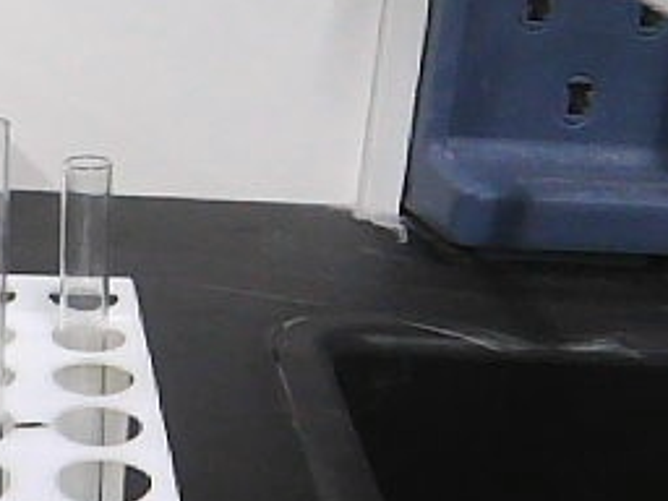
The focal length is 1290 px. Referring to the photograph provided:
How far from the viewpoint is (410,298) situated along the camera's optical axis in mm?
709

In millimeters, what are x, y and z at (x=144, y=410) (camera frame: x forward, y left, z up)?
(347, 51, -44)

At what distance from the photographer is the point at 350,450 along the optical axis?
1.771ft

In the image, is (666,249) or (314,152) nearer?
(666,249)

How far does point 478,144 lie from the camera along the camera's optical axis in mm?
814

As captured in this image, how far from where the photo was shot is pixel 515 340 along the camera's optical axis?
670 mm

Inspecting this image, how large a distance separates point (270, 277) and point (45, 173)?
7.44 inches

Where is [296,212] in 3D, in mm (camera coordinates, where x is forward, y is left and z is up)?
(828, 24, 24)

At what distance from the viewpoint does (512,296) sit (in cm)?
72.3

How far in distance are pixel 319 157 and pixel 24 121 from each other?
0.19 meters

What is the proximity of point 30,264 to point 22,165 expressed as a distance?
0.13 meters

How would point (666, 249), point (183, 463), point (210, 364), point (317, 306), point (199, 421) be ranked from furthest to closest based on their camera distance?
point (666, 249) → point (317, 306) → point (210, 364) → point (199, 421) → point (183, 463)

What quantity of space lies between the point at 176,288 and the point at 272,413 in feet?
0.46

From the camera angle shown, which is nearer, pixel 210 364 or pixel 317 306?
pixel 210 364

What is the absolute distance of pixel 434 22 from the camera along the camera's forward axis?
0.80 metres

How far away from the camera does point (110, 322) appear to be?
0.40m

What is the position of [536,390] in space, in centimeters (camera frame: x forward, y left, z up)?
(66.8, -10.0, -7.0)

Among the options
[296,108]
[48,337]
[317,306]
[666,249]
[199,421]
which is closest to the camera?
[48,337]

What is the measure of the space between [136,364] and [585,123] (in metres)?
0.52

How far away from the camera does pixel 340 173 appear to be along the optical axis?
845 mm

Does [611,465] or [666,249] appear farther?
[666,249]

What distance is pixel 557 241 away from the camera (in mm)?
755

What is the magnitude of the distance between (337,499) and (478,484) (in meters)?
0.19
